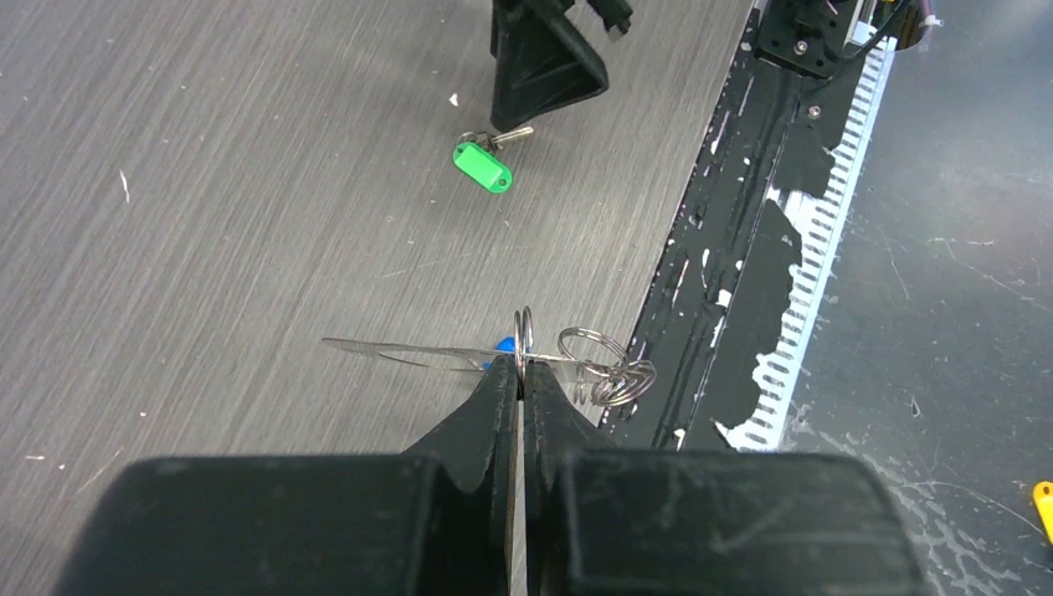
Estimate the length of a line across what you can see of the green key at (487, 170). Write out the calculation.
Physical span ≈ 5.0 cm
Opposite edges: (456, 146), (509, 188)
Span in pixels = √((509 − 456)² + (188 − 146)²) = 68 px
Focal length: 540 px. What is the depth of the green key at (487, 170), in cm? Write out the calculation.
Depth = focal length × physical span ÷ span in pixels = 540 × 5.0 ÷ 68 = 39.7 cm
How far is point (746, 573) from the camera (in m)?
0.030
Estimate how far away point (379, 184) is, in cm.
39.2
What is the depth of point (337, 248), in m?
0.382
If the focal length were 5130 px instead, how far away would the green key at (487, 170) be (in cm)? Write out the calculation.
Depth = focal length × physical span ÷ span in pixels = 5130 × 5.0 ÷ 68 = 377.2 cm
